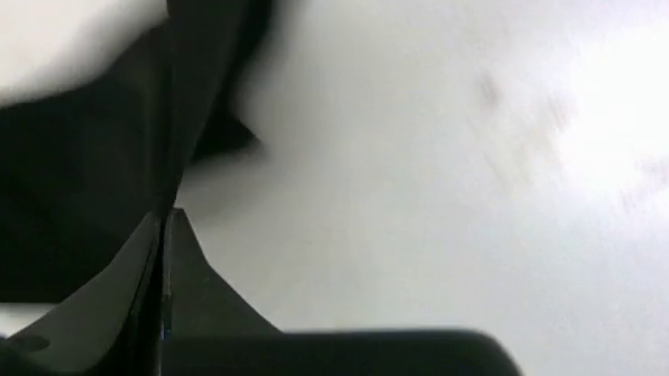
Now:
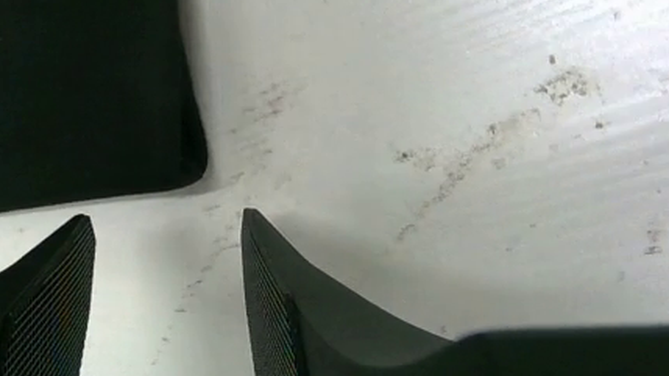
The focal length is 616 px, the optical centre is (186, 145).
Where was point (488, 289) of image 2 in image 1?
[655, 217]
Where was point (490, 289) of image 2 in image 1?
[656, 217]
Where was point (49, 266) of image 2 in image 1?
on the gripper
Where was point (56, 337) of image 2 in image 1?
on the gripper
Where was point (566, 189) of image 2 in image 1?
out of view
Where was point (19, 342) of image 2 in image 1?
on the gripper
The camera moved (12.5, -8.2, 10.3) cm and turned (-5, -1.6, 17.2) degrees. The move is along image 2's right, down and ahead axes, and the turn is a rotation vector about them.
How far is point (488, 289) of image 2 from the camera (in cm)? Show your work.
Same point in image 1: (655, 217)
Lens distortion: too large to triangulate
Estimated depth: about 13.6 cm
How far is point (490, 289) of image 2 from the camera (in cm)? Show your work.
Same point in image 1: (656, 217)
Lens distortion: too large to triangulate
Estimated depth: about 13.6 cm
